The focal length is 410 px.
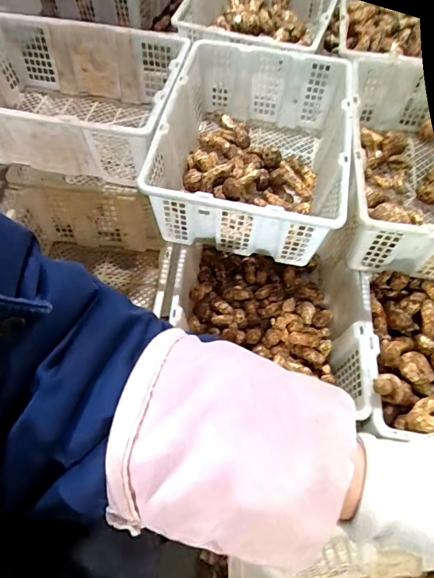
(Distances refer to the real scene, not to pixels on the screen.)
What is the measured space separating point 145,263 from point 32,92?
1.850 feet

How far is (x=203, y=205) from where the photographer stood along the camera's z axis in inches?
27.46

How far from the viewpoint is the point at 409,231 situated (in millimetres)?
678

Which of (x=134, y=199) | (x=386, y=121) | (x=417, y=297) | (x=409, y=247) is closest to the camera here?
(x=409, y=247)

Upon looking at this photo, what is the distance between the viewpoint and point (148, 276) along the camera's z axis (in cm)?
97.9

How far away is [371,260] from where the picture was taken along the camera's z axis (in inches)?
30.72

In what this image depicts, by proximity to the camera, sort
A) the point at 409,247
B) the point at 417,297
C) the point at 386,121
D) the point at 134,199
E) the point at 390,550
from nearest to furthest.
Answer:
the point at 390,550 → the point at 409,247 → the point at 417,297 → the point at 134,199 → the point at 386,121

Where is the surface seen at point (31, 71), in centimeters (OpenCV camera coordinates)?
(-54.0, -63.3, 119.1)

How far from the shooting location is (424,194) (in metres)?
0.864

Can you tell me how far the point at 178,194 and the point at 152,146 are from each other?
0.436 feet

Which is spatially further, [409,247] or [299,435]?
[409,247]

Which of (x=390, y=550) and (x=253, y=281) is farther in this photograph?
(x=253, y=281)

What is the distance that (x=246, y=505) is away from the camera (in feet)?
0.676

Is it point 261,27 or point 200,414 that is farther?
point 261,27

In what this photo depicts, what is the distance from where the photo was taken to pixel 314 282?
0.971 m

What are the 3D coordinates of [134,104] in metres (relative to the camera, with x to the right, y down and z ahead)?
(-0.216, -0.485, 1.076)

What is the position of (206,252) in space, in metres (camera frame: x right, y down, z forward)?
(-0.026, -0.090, 1.006)

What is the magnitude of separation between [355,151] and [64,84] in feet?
2.664

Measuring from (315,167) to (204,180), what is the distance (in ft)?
0.915

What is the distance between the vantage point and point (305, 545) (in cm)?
21.1

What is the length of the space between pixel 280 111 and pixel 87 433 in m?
0.961

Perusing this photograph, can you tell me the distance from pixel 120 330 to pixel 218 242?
57.3cm

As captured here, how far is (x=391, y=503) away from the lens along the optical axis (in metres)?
0.217
